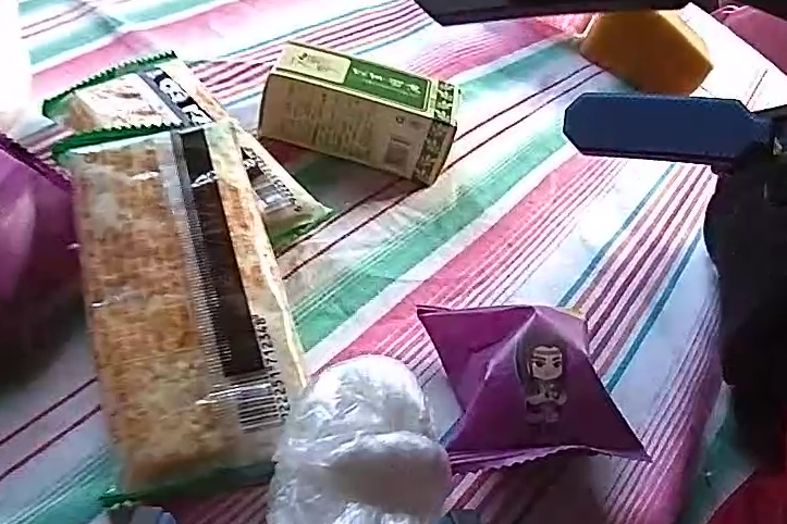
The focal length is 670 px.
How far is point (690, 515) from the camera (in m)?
0.184
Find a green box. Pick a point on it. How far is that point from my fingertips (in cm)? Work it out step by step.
Where the fingertips would meet: pixel (303, 522), depth ≈ 13.1 cm
Green box: pixel (360, 110), depth ≈ 23.4 cm
Ahead = object depth - fingertip depth = 23.4 - 13.1 = 10.3 cm
Right of the fingertips ≈ 2.1 cm
Down from the fingertips ≈ -12.2 cm
Total distance = √(ahead² + right² + down²) = √(10.3² + 2.1² + (-12.2)²) = 16.1 cm
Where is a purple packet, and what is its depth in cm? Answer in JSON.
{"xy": [517, 365], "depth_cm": 16.8}
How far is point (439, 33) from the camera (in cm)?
33.4
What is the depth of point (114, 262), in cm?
16.6
